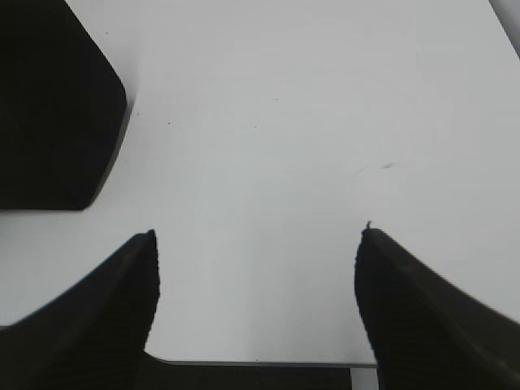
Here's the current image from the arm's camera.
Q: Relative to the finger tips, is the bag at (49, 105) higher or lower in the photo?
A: Higher
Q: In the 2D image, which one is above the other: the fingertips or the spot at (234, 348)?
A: The fingertips
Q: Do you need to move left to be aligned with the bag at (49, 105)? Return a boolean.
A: True
